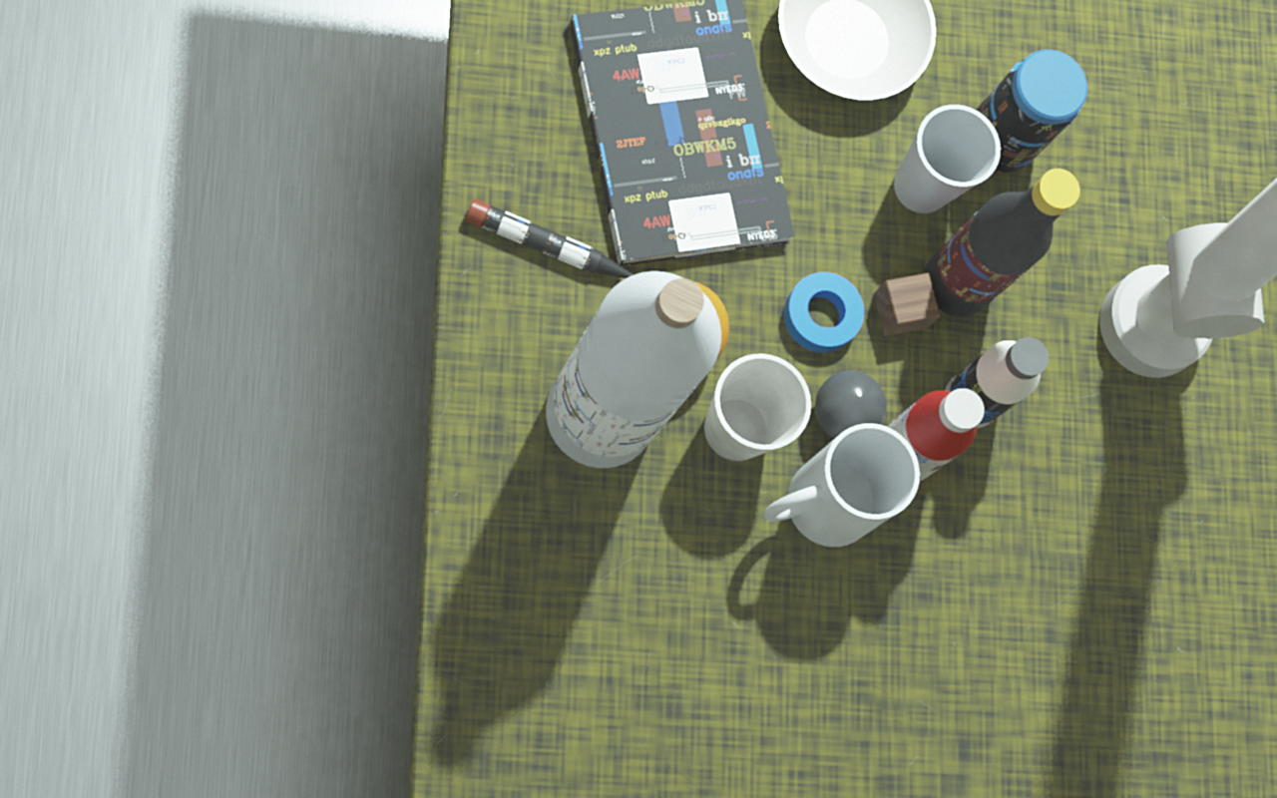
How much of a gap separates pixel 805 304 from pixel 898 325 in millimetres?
76

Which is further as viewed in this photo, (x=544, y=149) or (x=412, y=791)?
(x=544, y=149)

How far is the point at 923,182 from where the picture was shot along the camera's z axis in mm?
1807

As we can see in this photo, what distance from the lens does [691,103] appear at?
6.050ft

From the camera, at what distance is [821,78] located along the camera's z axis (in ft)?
6.151

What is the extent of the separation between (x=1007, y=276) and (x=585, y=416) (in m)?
0.354

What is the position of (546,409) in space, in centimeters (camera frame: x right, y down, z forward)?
(-7.2, 0.8, 177.4)

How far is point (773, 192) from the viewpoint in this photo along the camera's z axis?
6.030 ft

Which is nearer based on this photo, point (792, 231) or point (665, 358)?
point (665, 358)

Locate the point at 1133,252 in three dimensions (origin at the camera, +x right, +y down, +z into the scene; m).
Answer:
(0.417, -0.123, 1.905)

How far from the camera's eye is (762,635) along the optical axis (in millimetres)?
1762

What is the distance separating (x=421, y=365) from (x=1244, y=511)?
0.959 m

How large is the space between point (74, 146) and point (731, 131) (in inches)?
36.28

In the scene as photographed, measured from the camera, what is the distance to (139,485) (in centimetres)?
237.8

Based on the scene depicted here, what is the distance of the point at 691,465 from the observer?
1.786m

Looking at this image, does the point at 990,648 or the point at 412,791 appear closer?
the point at 412,791

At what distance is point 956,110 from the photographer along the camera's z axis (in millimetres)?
1802
